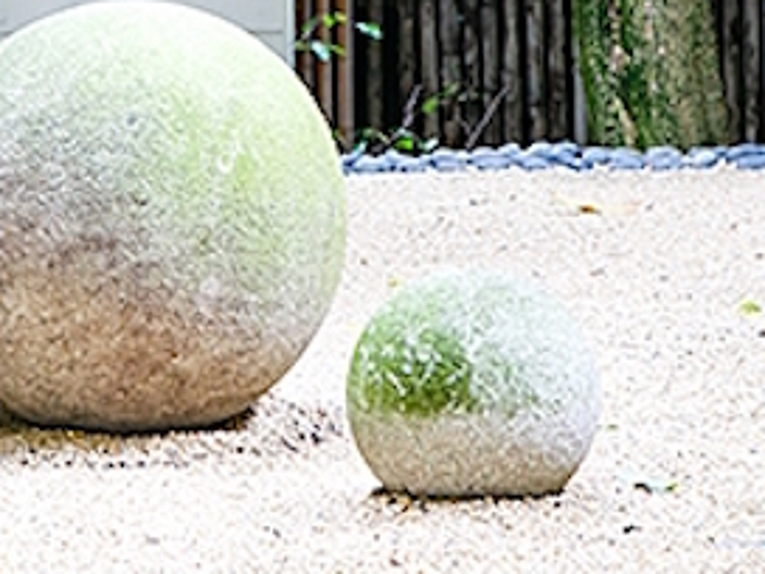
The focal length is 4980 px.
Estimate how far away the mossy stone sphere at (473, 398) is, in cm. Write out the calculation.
Edge pixels: (345, 384), (598, 384)
Actual span ≈ 32.3 cm
Apparent span = 598 - 345 = 253 px
Depth = focal length * actual span / apparent span = 4980 * 32.3 / 253 = 635.8 cm
